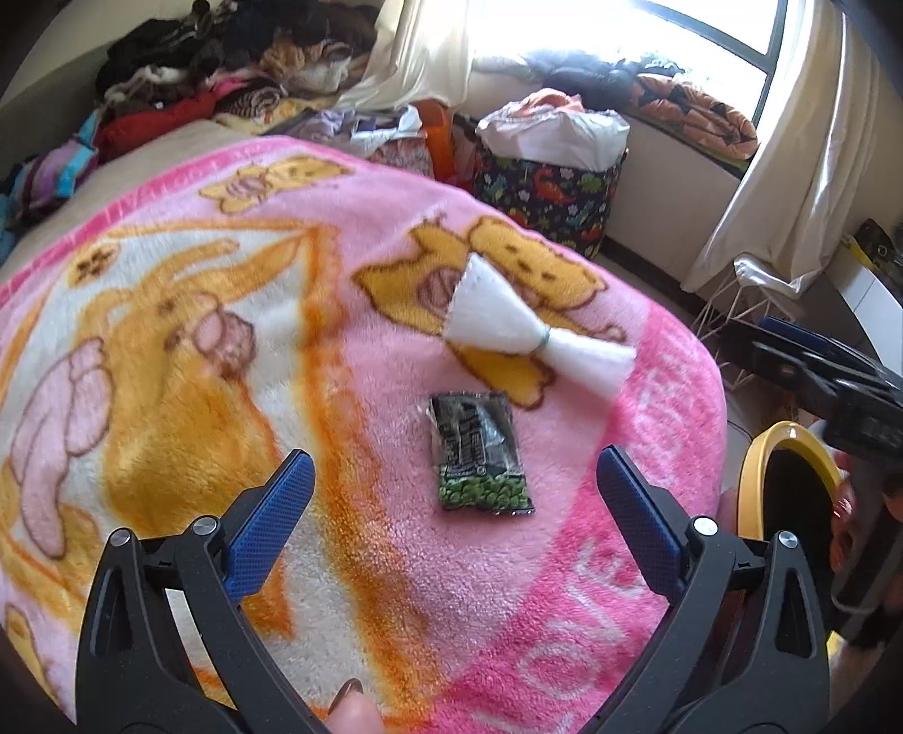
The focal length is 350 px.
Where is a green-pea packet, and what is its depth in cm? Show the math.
Pixel: (474, 444)
Edges: (435, 459), (517, 449)
Size in pixels = √((517 - 435)² + (459 - 449)²) = 83 px
Physical size ≈ 4.4 cm
Distance from the camera = focal length · physical size / size in pixels = 350 · 4.4 / 83 = 18.6 cm
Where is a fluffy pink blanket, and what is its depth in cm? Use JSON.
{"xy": [255, 304], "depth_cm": 23.1}
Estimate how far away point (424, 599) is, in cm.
13.0
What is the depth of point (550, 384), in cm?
23.5
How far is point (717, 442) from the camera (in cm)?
23.0
